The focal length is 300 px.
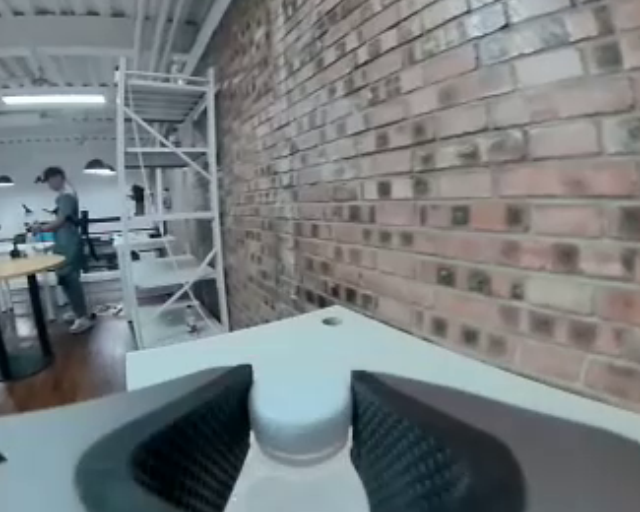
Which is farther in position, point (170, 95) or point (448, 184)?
point (170, 95)

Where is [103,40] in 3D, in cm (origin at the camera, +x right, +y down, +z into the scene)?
(-198.9, -196.2, 188.6)

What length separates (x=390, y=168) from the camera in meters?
0.67

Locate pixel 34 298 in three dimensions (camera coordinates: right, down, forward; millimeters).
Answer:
(-2109, 379, 1654)

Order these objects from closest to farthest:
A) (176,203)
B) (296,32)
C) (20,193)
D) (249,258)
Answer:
1. (296,32)
2. (249,258)
3. (176,203)
4. (20,193)

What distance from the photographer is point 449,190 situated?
56.0 cm

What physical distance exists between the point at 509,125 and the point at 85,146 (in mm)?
5682

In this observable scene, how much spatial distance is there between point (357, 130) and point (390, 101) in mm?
132

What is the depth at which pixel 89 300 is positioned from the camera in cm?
310.5

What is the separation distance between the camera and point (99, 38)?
1.86m

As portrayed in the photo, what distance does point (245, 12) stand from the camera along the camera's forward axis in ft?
3.98

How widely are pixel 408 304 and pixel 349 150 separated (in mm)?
433

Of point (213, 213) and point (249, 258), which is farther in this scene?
point (213, 213)

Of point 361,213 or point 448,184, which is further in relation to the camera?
point 361,213

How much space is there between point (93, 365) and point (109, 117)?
162.27 inches

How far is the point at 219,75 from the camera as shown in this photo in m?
1.65

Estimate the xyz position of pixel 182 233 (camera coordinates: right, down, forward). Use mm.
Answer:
(-1450, -221, 2912)

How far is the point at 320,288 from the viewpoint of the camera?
99.9cm

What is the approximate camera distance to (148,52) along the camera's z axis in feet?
7.26

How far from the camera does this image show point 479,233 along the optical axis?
1.724 ft

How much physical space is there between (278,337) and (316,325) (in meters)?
0.11

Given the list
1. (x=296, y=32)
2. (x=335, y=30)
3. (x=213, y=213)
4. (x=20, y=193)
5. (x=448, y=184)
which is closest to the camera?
(x=448, y=184)

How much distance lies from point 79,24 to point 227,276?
2.73 metres
